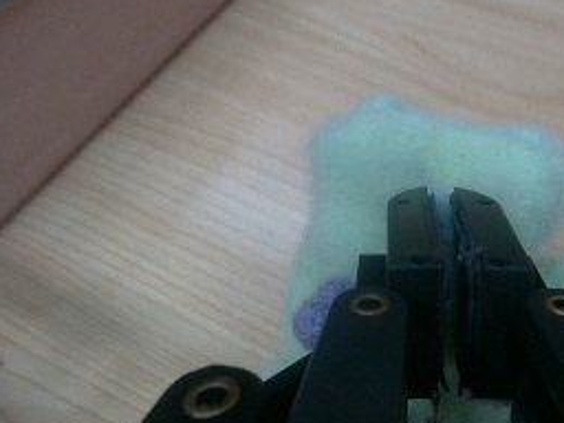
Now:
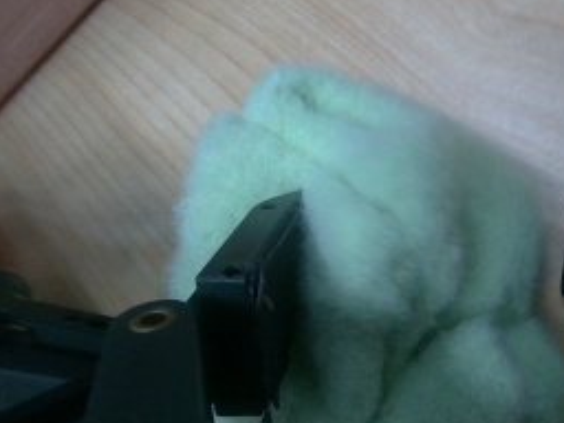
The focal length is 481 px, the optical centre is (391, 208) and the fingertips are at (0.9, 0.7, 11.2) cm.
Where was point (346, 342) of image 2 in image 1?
[470, 298]
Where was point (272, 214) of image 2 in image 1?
[421, 235]
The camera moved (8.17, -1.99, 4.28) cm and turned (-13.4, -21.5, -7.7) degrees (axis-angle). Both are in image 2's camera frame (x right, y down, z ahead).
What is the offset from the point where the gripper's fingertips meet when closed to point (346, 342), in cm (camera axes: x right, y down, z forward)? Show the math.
Same point in image 1: (470, 298)
Lens distortion: small
With the camera's turn undone = (470, 298) rotated by (13.4, 21.5, 7.7) degrees = (667, 212)
Disparity in x = 667 - 346 = 321 px
Pixels from centre = 667 - 391 = 276 px
Depth = (focal length * move right - pixels from centre * move ahead) / disparity = (481 * 8.17 - 276 * 4.28) / 321 = (3929.77 - 1181.28) / 321 = 2748.49 / 321 = 8.6 cm
Right of the camera = (x - centre x) * depth / focal length = (346 - 391) * 8.6 / 481 = -0.8 cm
Down from the camera = (y - centre y) * depth / focal length = (342 - 208) * 8.6 / 481 = 2.4 cm
From the fingertips = (right, down, depth) - fingertips = (-0.8, 2.4, 8.6) - (0.9, 0.7, 11.2) = (-1.7, 1.7, -2.6) cm
Between the fingers? maybe
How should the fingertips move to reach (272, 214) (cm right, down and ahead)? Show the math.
Same point in image 1: (421, 235)
Lens distortion: small
With the camera's turn undone = (421, 235) rotated by (13.4, 21.5, 7.7) degrees = (622, 135)
Disparity in x = 622 - 272 = 350 px
Pixels from centre = 622 - 391 = 231 px
Depth = (focal length * move right - pixels from centre * move ahead) / disparity = (481 * 8.17 - 231 * 4.28) / 350 = (3929.77 - 988.68) / 350 = 2941.09 / 350 = 8.4 cm
Right of the camera = (x - centre x) * depth / focal length = (272 - 391) * 8.4 / 481 = -2.1 cm
Down from the camera = (y - centre y) * depth / focal length = (214 - 208) * 8.4 / 481 = 0.1 cm
From the fingertips = (right, down, depth) - fingertips = (-2.1, 0.1, 8.4) - (0.9, 0.7, 11.2) = (-3.0, -0.6, -2.8) cm
Between the fingers? maybe
